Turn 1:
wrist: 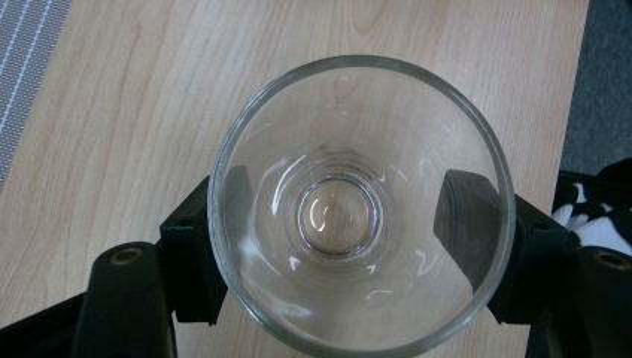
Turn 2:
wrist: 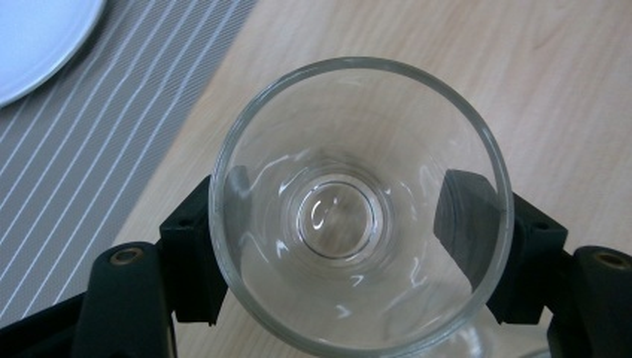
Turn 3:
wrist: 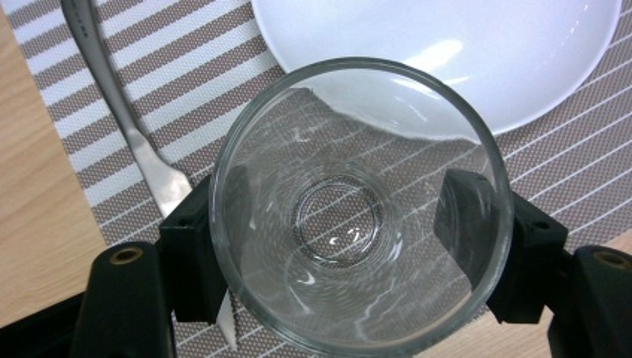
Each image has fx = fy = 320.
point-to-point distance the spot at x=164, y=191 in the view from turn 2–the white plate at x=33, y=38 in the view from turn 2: 13.4 cm
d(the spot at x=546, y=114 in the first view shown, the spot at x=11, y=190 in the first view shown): 30.6 cm
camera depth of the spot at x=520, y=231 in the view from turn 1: 7.1 cm
